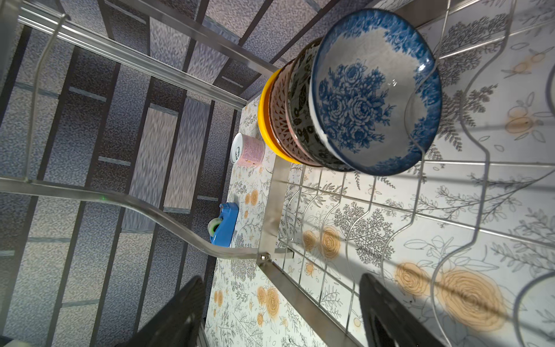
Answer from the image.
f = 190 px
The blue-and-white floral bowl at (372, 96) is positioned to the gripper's right.
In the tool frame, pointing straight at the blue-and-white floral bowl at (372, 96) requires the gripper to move up.
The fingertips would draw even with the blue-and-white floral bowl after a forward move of 148 mm.
